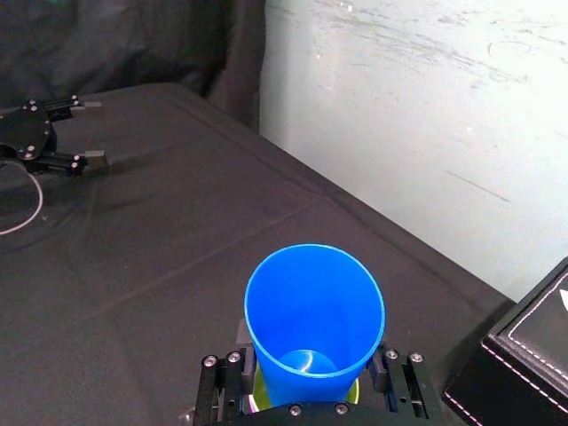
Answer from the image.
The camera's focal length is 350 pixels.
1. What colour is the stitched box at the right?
Black
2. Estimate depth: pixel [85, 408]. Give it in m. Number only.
0.271
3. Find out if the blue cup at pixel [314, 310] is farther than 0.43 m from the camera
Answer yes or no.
no
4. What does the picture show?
A robot gripper is at a blue cup over a dark cloth-covered surface, with another gripper at the left, a pale wall behind and a dark stitched box at the right.
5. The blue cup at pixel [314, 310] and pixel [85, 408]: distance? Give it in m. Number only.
0.217
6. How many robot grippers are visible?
Two grippers
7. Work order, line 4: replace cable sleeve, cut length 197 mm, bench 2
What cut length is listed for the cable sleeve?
The listed cut length is 197 mm.
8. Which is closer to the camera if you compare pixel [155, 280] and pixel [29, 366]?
pixel [29, 366]
